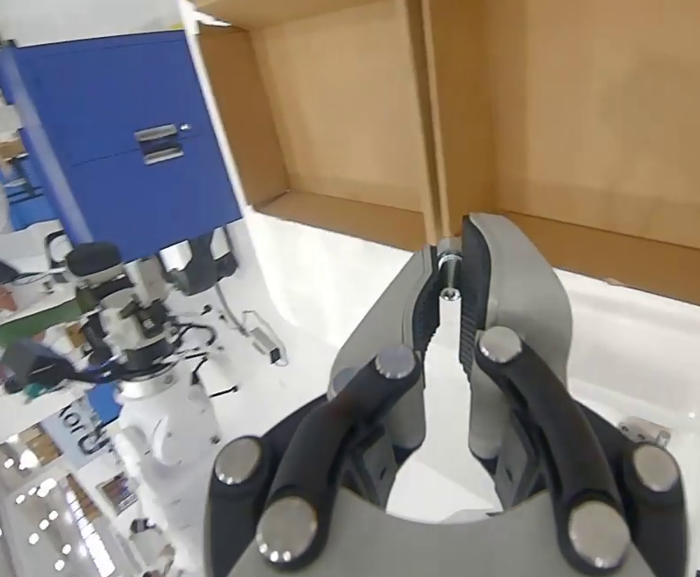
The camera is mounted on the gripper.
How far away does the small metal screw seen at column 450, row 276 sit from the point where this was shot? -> about 121 mm
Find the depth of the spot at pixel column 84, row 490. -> about 5078 mm
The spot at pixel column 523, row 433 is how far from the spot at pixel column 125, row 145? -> about 1451 mm
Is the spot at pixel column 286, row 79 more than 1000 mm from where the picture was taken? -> no
